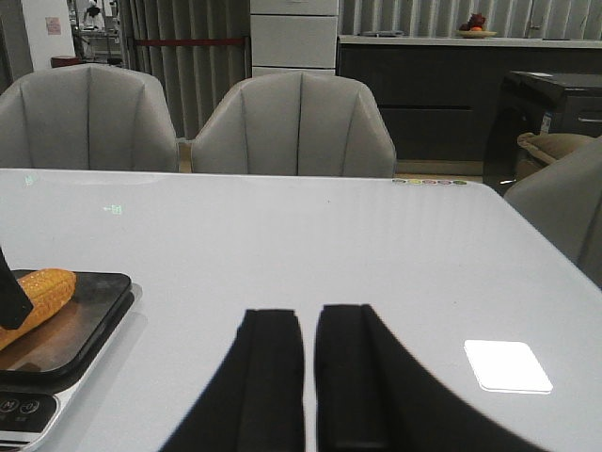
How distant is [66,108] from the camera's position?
3.771 feet

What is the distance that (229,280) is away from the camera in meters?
0.526

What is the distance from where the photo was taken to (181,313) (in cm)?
46.3

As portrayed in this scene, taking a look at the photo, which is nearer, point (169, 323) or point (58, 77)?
point (169, 323)

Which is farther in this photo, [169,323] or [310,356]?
[169,323]

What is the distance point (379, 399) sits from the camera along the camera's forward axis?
8.4 centimetres

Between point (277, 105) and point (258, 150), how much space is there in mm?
120

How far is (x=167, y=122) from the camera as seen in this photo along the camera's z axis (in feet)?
3.590

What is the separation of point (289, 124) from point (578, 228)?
0.673 meters

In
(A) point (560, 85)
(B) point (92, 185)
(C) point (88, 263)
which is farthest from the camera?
(A) point (560, 85)

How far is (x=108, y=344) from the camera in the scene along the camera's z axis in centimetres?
38.7

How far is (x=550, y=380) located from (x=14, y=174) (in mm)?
909

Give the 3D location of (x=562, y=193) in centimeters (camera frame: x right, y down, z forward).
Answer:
(41.9, -3.4, 73.9)

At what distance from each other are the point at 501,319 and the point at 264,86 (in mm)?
854

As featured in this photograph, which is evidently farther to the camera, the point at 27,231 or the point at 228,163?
the point at 228,163

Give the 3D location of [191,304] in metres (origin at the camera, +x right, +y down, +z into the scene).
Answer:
(-0.110, 0.092, 0.478)

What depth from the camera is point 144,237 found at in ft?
2.050

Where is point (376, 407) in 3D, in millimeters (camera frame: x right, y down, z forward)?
(14, 34, 82)

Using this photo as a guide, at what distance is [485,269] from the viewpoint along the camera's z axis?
560 millimetres

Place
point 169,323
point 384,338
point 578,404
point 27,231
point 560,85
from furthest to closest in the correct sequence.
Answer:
point 560,85
point 27,231
point 169,323
point 578,404
point 384,338

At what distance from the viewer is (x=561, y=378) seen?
390 mm

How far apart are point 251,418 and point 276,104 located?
1.122m

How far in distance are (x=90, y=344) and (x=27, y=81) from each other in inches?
39.27
